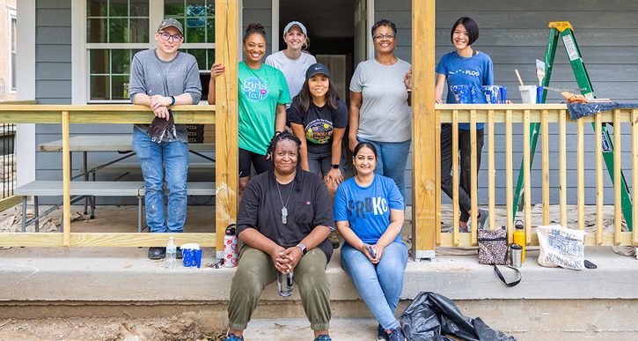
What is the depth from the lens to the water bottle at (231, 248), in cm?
370.1
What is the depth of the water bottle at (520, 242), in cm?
381.2
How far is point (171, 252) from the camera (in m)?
3.701
